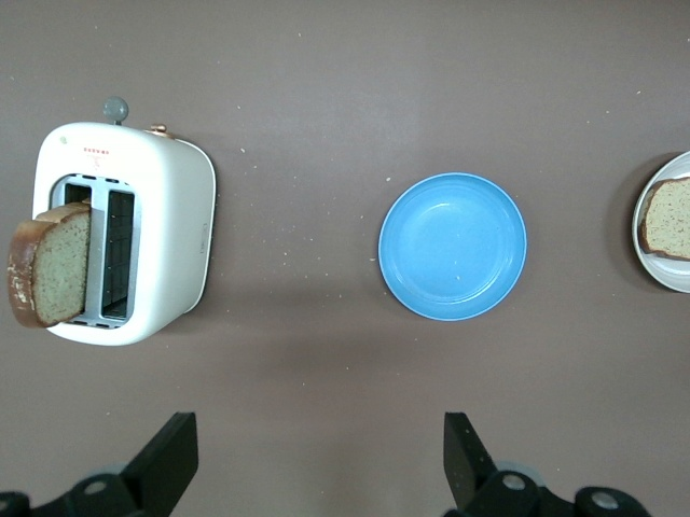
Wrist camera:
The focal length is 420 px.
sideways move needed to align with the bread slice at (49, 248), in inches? Best guess: 9.6 in left.
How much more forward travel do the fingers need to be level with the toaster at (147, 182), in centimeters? Estimated 24.5 cm.
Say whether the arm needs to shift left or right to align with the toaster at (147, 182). That's left.
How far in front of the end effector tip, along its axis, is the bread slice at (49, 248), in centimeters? I'd say 19.3 cm.
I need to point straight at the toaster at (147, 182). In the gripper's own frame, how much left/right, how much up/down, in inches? It's 7.2 in left and 4.7 in up in the gripper's frame.
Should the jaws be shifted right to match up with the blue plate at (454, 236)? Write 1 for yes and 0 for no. 1
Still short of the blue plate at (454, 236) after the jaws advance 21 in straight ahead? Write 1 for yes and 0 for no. 0
